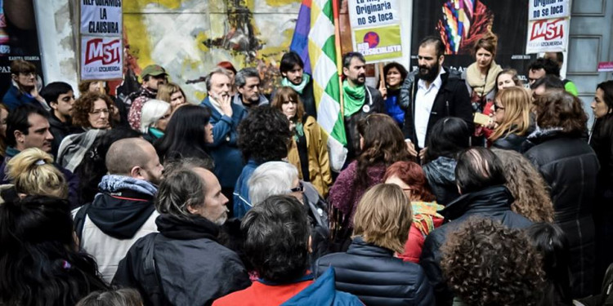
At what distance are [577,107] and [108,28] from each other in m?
4.65

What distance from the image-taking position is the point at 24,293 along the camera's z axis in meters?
2.59

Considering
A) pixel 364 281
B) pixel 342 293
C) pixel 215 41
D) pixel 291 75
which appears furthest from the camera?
pixel 215 41

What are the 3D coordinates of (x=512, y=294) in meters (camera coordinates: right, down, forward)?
(0.80, 0.55, 2.43)

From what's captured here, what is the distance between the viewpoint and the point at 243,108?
6.46m

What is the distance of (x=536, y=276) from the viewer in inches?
98.0

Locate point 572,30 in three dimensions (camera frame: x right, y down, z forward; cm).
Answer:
(486, -224, 1146)

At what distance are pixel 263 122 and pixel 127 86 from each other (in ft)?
20.3

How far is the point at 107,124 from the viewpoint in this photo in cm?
607

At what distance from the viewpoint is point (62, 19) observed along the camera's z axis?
31.7 ft

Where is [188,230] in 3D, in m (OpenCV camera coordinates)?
(-0.57, 0.37, 3.02)

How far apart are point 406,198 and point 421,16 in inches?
330

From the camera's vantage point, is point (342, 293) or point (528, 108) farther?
point (528, 108)

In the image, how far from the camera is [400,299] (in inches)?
112

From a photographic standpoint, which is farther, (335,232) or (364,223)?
(335,232)

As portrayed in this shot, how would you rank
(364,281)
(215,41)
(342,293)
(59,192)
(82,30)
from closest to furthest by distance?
1. (342,293)
2. (364,281)
3. (59,192)
4. (82,30)
5. (215,41)

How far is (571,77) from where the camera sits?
11.5m

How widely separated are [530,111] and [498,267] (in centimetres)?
316

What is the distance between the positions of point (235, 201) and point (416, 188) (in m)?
1.26

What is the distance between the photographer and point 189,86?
10.5 meters

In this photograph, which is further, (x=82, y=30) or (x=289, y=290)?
(x=82, y=30)

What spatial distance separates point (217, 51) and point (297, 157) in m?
4.70

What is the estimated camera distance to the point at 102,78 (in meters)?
6.60
